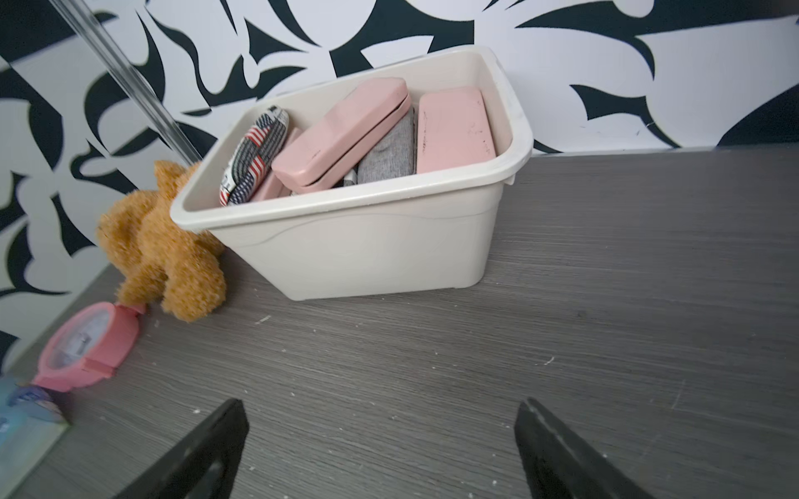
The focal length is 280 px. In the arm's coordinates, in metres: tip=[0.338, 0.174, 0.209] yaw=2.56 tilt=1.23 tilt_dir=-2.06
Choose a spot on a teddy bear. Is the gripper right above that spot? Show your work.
Teddy bear: at (184, 264)
Going straight down, the gripper lands at: (450, 483)
Gap right in the image ≈ -0.311 m
Gap up in the image ≈ 0.215 m
Image right, in the arm's axes = (cos(yaw), sin(yaw)) = (cos(2.56), sin(2.56)) = (-0.836, 0.549)
Image up, in the arm's axes = (-sin(yaw), cos(yaw)) = (-0.549, -0.836)
Move = gap right × image right + gap up × image up = -0.311 × (-0.836, 0.549) + 0.215 × (-0.549, -0.836) = (0.142, -0.350) m
Target = tip + move = (0.338, 0.174) + (0.142, -0.350) = (0.480, -0.176) m
Distance to move = √(0.142² + (-0.350)²) = 0.378 m
Lined up (within 0.02 m)? 0.378 ≥ 0.02, so no
